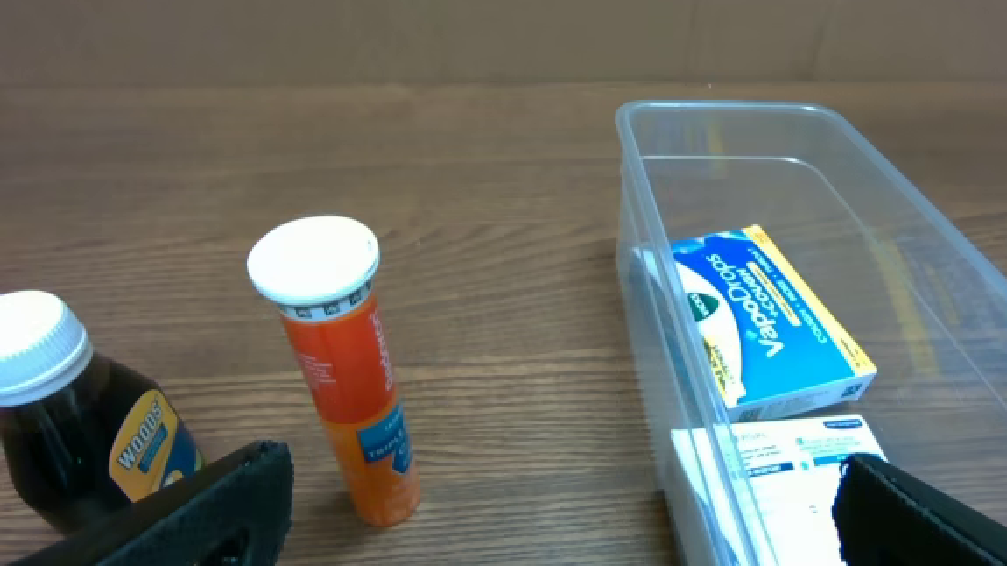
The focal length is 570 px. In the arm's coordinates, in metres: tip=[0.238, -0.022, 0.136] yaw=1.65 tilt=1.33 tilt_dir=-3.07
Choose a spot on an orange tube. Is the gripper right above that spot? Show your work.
Orange tube: at (337, 368)
Where the gripper would land: below the picture
Offset right in the picture: about -0.065 m
Offset up in the picture: about 0.059 m
Picture right, in the arm's axes = (cos(yaw), sin(yaw)) = (cos(1.65), sin(1.65)) = (-0.079, 0.997)
Picture up, in the arm's axes = (-sin(yaw), cos(yaw)) = (-0.997, -0.079)
Move = offset right * picture right + offset up * picture up = -0.065 * (-0.079, 0.997) + 0.059 * (-0.997, -0.079) = (-0.054, -0.069) m
Target = tip + move = (0.238, -0.022) + (-0.054, -0.069) = (0.184, -0.091) m
Distance to move = sqrt((-0.054)^2 + (-0.069)^2) = 0.088 m
Lined up (within 0.02 m)? 0.088 >= 0.02, so no
